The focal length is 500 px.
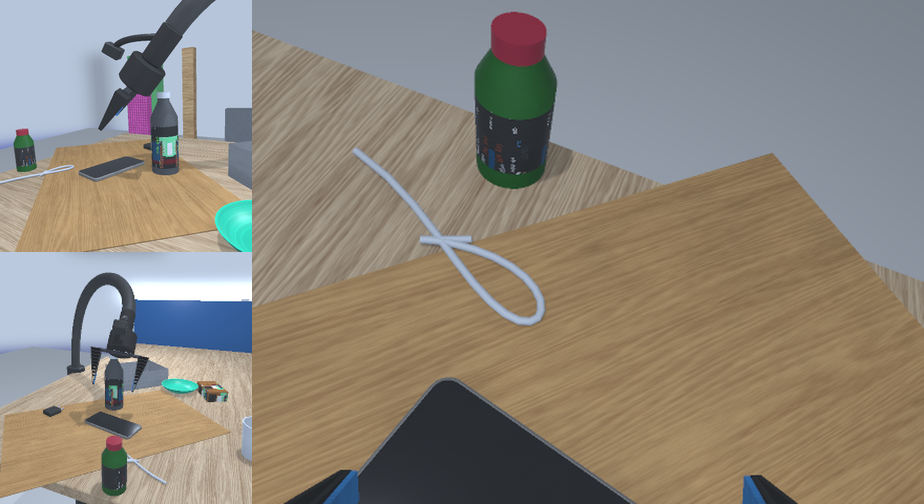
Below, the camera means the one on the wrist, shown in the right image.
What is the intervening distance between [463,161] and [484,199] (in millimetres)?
37

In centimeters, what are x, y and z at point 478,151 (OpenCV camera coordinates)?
(-7.3, -6.7, 33.1)

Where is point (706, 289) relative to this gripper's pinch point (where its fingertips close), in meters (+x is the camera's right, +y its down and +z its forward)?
(0.088, -0.040, 0.188)

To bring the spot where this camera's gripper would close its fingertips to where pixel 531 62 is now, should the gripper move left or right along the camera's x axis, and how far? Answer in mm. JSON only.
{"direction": "left", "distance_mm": 21}

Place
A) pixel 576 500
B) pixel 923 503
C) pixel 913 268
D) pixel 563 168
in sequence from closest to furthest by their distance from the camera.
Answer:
pixel 576 500, pixel 923 503, pixel 563 168, pixel 913 268

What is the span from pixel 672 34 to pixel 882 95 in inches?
37.69

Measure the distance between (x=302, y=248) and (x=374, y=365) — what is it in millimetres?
89

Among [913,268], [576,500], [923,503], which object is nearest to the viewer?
[576,500]

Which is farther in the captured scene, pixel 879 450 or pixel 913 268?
pixel 913 268

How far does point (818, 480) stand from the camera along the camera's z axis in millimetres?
267

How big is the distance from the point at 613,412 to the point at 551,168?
17.8cm

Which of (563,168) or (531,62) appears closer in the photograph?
(531,62)

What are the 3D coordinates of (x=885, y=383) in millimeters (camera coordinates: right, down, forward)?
(184, 82, 307)

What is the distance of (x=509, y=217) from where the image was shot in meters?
0.330

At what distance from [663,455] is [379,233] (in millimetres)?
211

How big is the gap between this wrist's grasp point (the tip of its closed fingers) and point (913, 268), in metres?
1.853

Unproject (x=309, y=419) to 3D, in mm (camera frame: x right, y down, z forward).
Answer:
(-136, 82, 242)

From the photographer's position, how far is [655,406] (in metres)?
0.274

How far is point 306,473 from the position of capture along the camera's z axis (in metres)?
0.229

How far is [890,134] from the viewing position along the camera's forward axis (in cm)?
202.1

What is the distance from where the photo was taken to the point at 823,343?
1.034 feet

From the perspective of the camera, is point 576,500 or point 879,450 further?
point 879,450

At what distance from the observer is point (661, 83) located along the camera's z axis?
76.80 inches

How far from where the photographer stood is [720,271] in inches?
13.09

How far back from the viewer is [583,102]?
1.811 m

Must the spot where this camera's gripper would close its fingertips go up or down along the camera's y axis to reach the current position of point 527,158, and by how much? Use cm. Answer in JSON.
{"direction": "up", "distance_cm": 12.5}

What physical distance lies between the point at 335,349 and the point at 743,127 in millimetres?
1855
